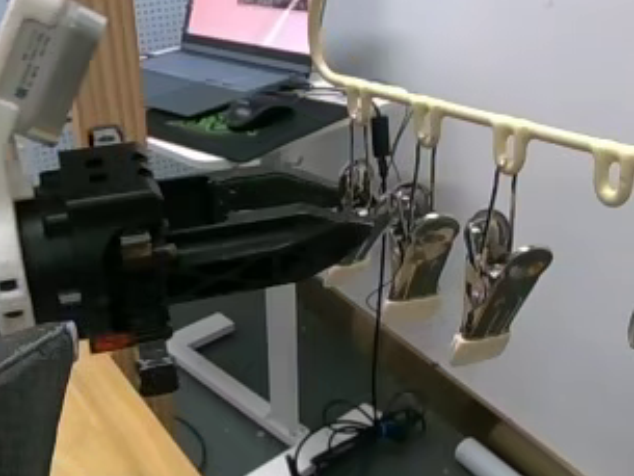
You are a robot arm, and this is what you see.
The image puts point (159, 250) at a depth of 24.0 cm.
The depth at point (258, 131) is 109.3 cm.
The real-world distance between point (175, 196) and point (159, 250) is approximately 2.7 cm.
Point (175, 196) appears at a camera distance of 26.1 cm.
